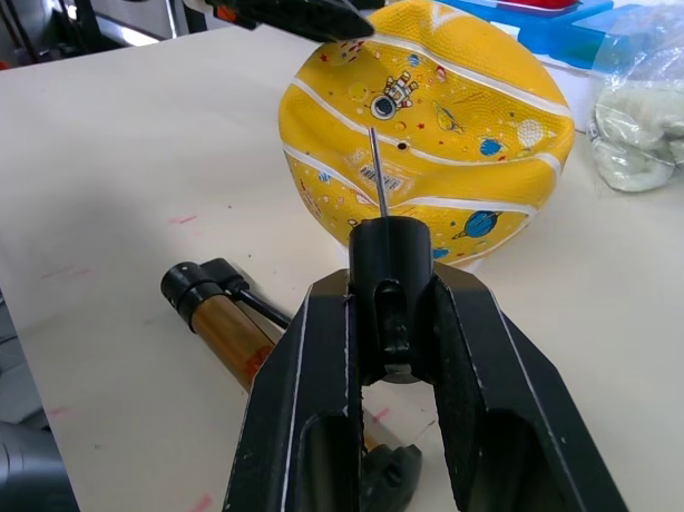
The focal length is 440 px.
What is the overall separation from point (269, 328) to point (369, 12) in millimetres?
208

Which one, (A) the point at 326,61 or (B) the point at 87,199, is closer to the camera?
(A) the point at 326,61

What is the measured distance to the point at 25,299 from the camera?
0.937 ft

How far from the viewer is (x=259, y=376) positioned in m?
0.07

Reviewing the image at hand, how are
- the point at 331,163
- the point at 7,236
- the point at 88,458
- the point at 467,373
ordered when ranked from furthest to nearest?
the point at 7,236, the point at 331,163, the point at 88,458, the point at 467,373

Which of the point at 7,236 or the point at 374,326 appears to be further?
the point at 7,236

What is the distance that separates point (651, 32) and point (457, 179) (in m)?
0.29

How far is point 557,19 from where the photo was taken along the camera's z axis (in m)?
0.47

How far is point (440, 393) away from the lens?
0.08 meters

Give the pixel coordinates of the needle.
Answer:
(378, 170)

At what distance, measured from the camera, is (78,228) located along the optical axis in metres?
0.34

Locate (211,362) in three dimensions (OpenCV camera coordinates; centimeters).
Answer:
(-7.5, 6.0, 25.0)

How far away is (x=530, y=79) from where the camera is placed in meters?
0.24

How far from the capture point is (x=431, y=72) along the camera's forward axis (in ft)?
0.89

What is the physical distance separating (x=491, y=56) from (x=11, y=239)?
360mm

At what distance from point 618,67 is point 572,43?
0.07 meters

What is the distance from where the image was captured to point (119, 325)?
0.885 feet

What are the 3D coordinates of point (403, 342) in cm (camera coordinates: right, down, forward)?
(1.1, 1.5, 7.9)
